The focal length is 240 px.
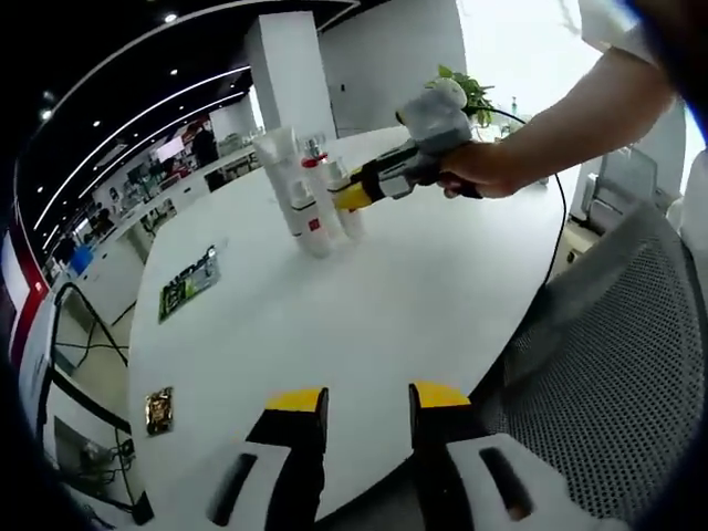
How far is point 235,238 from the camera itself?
0.437 metres

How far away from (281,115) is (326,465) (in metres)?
2.928

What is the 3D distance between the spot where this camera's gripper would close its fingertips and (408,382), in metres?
0.082

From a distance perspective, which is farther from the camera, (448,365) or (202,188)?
(202,188)

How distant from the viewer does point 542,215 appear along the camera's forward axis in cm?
34.2

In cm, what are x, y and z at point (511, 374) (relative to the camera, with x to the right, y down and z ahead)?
(13.2, 8.4, 16.8)

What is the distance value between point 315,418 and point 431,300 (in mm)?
194

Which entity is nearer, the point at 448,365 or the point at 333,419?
the point at 333,419

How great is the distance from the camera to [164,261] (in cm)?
45.2

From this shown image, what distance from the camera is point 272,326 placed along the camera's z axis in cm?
25.3

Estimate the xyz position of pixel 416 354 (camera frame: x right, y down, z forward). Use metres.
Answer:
(0.047, 0.068, 0.203)

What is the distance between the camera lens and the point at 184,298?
1.046 feet

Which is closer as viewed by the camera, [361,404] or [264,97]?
[361,404]

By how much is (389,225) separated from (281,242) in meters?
0.186

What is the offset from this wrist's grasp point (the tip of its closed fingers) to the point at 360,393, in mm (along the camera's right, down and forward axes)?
(-2, 46, 60)

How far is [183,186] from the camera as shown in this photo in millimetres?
1612

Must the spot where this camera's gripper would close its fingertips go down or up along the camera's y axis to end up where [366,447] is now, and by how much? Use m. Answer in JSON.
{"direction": "down", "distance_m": 0.080}

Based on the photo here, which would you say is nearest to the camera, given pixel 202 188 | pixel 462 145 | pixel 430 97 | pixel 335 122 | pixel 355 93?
pixel 430 97

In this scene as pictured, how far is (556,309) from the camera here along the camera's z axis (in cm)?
18.9

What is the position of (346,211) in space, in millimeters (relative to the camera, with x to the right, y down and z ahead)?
(-25, -93, 307)

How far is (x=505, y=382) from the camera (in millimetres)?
165

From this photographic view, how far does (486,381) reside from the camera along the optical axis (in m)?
0.171

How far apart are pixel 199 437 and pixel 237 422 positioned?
57mm

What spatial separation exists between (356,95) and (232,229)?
3.252m

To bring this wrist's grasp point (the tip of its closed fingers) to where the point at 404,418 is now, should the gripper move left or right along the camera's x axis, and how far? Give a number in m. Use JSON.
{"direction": "right", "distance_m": 0.034}

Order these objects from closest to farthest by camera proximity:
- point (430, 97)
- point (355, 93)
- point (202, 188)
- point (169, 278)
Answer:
point (430, 97), point (169, 278), point (202, 188), point (355, 93)

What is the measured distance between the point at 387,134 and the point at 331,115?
6.504ft
